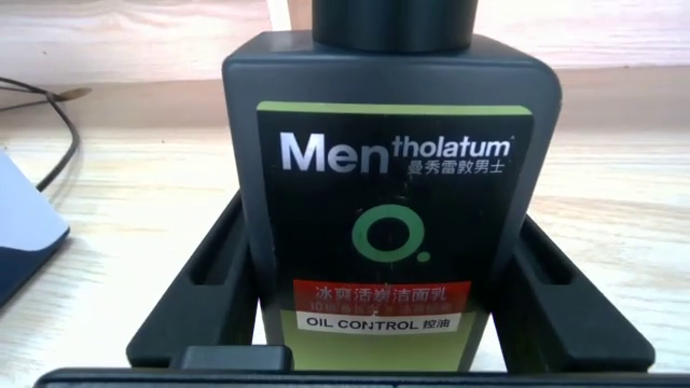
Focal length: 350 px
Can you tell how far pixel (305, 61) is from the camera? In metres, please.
0.062
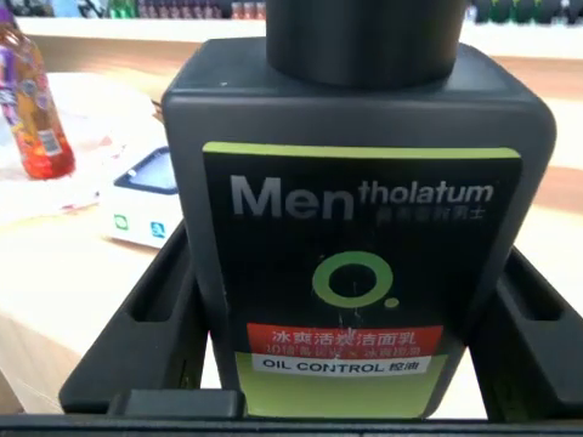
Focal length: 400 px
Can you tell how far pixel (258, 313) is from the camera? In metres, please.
0.086
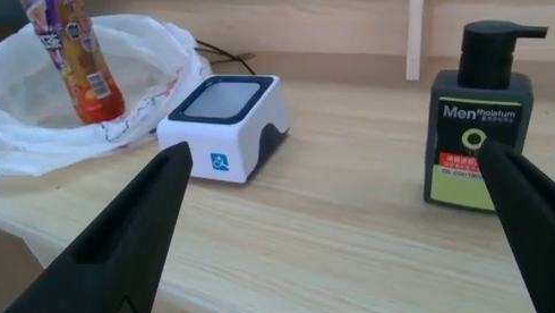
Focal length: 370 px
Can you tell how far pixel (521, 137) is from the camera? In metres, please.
0.238
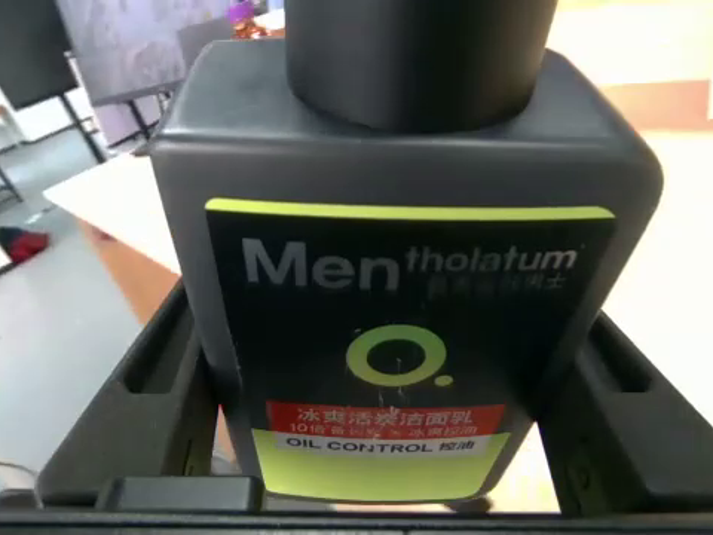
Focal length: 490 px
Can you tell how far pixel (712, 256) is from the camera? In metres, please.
0.332
